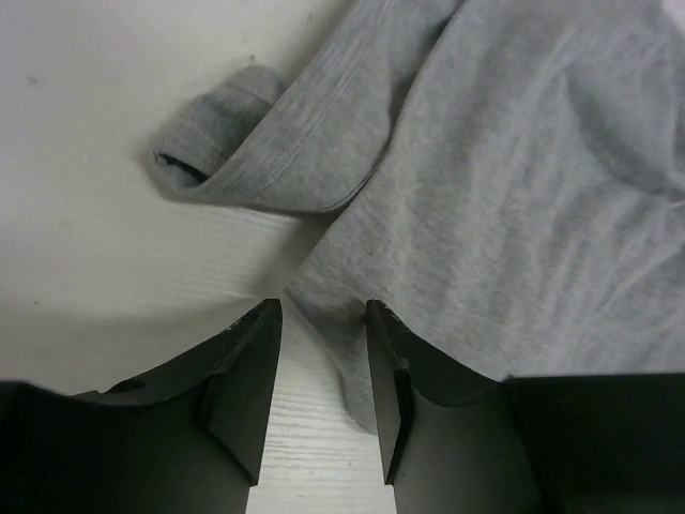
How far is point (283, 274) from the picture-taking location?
16.4cm

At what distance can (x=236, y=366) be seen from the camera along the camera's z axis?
87 millimetres

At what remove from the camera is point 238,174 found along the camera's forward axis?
0.447ft

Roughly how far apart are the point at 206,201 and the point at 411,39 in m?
0.11

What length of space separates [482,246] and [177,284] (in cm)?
13.5

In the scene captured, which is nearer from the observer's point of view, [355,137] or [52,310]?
[52,310]

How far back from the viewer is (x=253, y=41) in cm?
15.2

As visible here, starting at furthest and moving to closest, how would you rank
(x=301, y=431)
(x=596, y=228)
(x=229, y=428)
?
(x=596, y=228), (x=301, y=431), (x=229, y=428)

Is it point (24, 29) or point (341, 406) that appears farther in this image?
point (341, 406)

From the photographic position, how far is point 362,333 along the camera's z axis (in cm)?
16.8

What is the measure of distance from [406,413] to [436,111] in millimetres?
149

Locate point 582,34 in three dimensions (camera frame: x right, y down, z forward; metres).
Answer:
(0.126, -0.115, 0.209)

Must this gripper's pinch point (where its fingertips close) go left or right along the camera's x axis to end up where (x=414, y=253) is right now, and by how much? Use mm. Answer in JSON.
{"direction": "right", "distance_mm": 39}

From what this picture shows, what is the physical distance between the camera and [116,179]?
13.6cm

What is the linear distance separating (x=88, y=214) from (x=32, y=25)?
0.06 metres

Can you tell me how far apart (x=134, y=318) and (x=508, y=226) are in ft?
0.56

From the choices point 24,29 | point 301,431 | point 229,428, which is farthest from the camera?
point 301,431

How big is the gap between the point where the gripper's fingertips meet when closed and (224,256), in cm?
4.1

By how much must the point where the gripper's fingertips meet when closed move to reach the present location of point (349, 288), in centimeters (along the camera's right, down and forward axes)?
(1.1, -0.7, 1.2)

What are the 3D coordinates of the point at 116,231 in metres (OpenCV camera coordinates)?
(-0.072, -0.010, 0.137)

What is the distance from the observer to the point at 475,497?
0.04 m

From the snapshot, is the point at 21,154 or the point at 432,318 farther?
the point at 432,318

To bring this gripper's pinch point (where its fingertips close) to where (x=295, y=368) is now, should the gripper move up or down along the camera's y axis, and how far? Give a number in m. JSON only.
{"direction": "down", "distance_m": 0.026}

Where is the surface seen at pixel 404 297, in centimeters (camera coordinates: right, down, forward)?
(2.9, 1.4, 17.7)

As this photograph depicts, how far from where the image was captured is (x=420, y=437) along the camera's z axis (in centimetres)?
5.4

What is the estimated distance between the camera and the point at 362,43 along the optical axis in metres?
0.16

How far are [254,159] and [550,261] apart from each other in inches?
6.41
